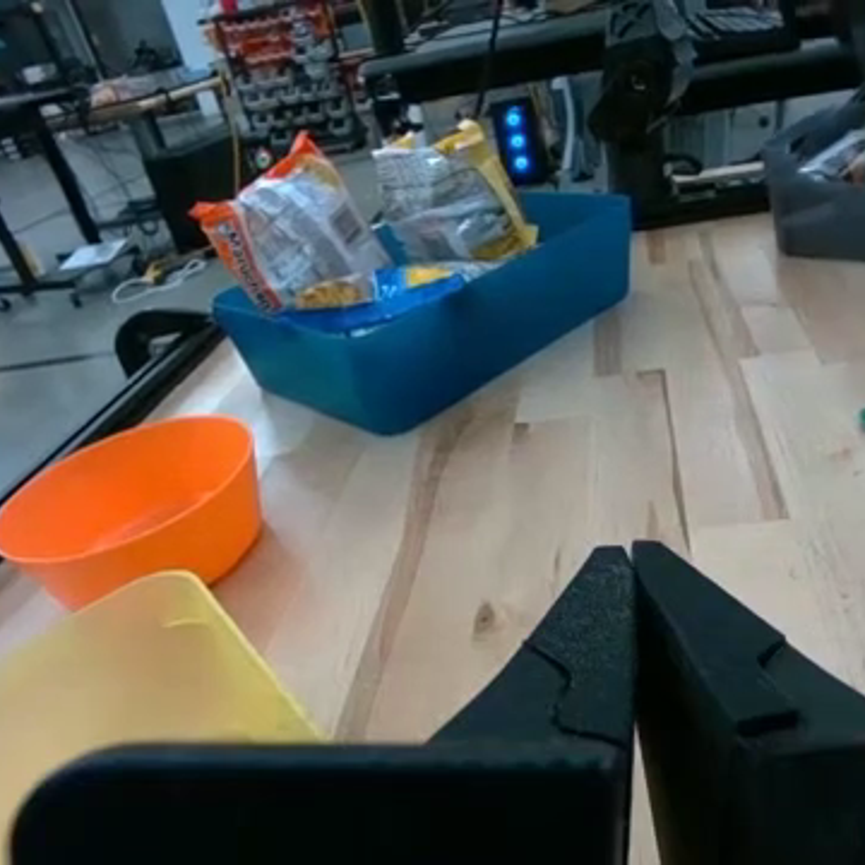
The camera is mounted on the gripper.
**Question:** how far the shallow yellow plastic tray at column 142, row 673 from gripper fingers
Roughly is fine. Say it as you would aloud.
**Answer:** Twenty-two centimetres

